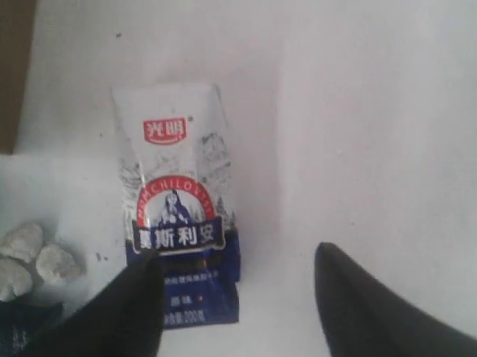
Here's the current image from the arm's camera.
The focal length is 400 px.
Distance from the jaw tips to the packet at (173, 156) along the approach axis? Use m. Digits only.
0.055
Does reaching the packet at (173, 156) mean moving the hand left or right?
left
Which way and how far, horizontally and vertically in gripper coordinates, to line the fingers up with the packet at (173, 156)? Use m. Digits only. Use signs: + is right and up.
[-0.022, 0.023]
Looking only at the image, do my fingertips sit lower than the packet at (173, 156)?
yes
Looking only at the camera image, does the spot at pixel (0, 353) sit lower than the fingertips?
yes
